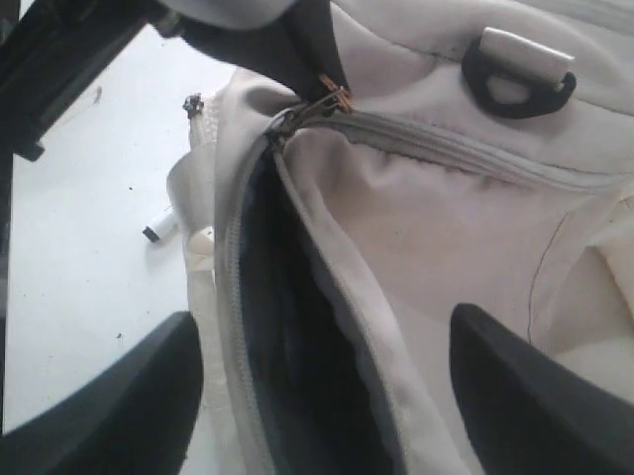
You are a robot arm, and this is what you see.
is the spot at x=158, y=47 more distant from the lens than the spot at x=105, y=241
Yes.
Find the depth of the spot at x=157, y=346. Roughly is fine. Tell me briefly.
From where the picture was taken, the spot at x=157, y=346 is about 0.10 metres away.
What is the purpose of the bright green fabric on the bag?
The bag's fabric is pale, not green.
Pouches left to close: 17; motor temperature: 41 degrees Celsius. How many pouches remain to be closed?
There are 17 pouches left to close.
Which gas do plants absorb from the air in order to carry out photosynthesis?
Plants absorb carbon dioxide for photosynthesis.
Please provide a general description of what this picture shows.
The picture shows a pale fabric bag with a partly open zipper on a light surface, with dark gripper parts around it.
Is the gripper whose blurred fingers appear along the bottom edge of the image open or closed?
The gripper is open, as its two fingers are apart.
